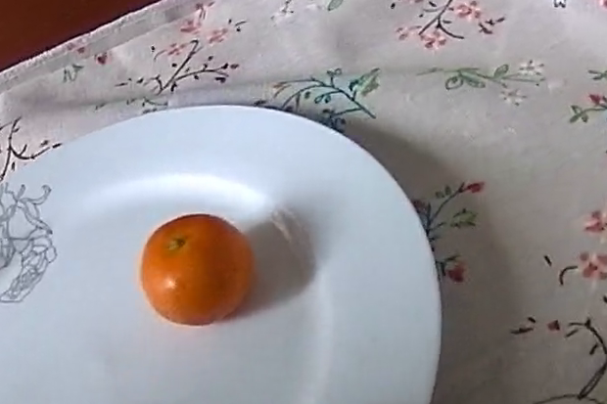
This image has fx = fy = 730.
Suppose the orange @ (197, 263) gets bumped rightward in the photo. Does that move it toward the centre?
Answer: yes
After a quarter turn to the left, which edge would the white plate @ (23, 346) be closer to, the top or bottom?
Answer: bottom
